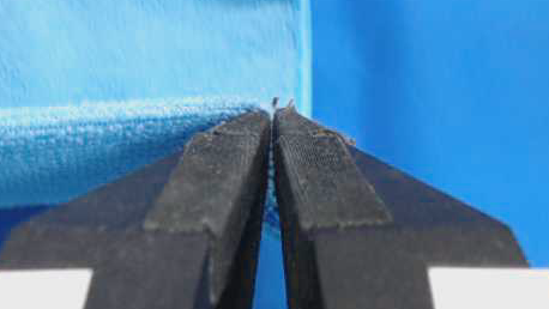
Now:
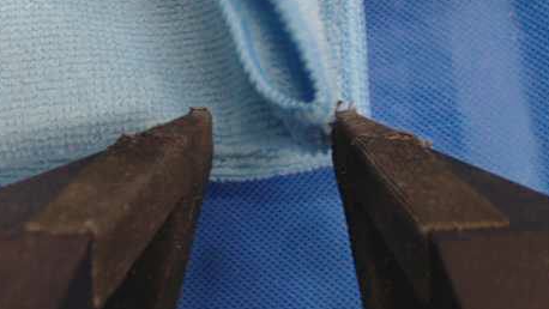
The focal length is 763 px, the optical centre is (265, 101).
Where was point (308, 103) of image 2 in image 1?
moved
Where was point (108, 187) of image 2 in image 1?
on the gripper
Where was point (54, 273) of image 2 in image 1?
on the gripper
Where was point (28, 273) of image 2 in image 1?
on the gripper
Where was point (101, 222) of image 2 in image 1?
on the gripper
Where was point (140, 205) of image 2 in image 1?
on the gripper
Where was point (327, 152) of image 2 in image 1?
on the gripper
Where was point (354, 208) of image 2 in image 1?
on the gripper
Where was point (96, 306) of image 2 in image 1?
on the gripper
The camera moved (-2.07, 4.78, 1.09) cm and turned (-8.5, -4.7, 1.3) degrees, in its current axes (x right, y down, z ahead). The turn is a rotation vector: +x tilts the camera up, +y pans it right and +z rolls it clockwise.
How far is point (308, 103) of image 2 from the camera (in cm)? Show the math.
Match in image 1: it moved, so can't triangulate
Estimated depth ~ 16.6 cm
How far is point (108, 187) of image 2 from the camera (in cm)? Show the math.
Match in image 1: it moves with the camera, so can't triangulate
Estimated depth ~ 10.8 cm
